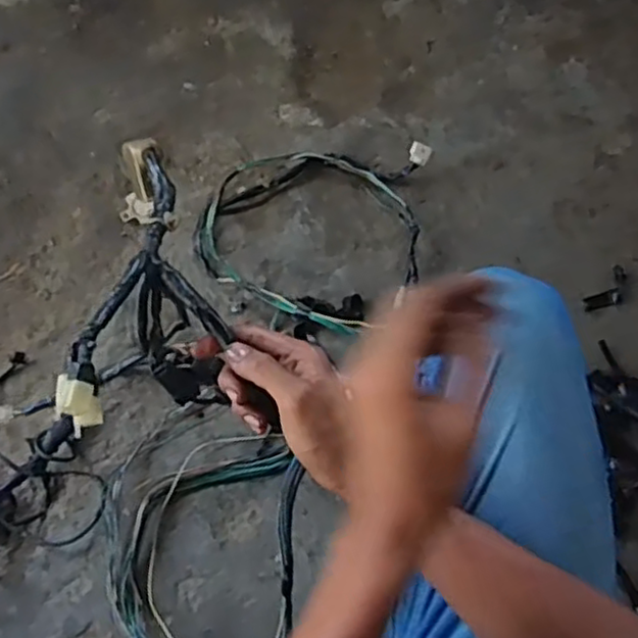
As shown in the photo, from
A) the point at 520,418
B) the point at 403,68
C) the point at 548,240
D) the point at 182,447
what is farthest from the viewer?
the point at 403,68

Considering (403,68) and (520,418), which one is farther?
(403,68)

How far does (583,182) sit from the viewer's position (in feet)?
3.071

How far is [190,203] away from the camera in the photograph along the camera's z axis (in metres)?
0.939

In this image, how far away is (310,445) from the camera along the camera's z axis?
1.578ft

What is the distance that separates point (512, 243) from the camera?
911 mm

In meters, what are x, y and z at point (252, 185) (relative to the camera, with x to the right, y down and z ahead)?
(-0.089, -0.181, 0.944)

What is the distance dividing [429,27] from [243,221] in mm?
420

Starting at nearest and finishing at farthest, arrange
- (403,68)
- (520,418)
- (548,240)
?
1. (520,418)
2. (548,240)
3. (403,68)

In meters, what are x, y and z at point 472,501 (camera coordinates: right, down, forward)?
(0.112, 0.134, 0.500)

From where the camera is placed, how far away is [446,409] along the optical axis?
1.158 feet

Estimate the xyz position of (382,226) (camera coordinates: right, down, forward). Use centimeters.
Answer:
(8.5, -12.4, 92.7)

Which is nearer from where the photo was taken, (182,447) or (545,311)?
(545,311)

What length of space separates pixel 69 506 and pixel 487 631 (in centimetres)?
53.1

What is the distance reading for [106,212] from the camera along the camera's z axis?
0.936m

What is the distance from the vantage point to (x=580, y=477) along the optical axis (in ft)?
1.669

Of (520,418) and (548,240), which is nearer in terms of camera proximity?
(520,418)

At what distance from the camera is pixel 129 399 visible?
0.846 metres

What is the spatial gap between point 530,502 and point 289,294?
1.527 feet

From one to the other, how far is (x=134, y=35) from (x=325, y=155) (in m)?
0.350

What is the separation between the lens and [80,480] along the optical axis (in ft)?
2.699

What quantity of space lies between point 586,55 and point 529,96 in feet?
0.360

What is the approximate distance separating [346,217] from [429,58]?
0.970ft
